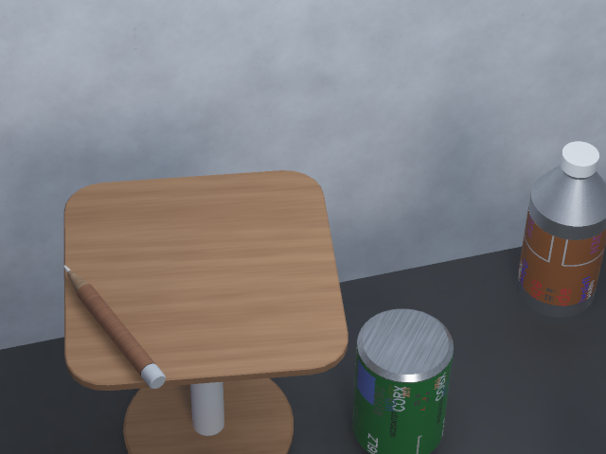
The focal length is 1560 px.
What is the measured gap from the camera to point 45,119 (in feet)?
5.20

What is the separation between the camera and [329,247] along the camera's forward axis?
114.9 centimetres

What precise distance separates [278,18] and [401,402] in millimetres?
531

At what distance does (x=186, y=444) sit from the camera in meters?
1.25

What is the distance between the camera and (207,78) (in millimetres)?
1606

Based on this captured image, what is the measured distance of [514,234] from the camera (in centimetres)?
191.4

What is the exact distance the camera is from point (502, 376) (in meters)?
1.31

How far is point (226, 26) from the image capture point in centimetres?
156.5

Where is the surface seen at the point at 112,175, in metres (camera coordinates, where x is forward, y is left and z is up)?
(1.664, 0.204, 0.055)

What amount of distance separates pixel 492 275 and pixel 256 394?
25.3 cm

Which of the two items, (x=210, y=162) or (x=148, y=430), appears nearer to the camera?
(x=148, y=430)

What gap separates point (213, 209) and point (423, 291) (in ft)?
0.90

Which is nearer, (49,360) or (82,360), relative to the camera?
(82,360)

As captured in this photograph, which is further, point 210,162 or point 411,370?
point 210,162

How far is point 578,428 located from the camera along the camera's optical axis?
50.04 inches

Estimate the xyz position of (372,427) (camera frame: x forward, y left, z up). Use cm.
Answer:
(122.1, -5.5, -15.8)

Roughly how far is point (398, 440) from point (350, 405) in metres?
0.08

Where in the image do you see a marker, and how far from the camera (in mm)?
[117,332], 1072 mm
